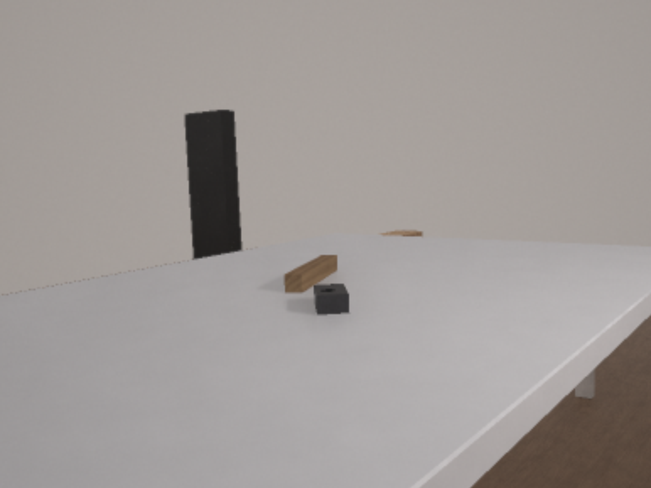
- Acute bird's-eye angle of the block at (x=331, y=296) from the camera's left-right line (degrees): 86 deg
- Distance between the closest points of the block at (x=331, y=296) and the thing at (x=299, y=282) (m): 0.07 m
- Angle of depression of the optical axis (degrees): 7 deg
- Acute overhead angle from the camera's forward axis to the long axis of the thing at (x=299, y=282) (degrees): 17 deg
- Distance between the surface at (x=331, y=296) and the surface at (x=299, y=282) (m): 0.13 m
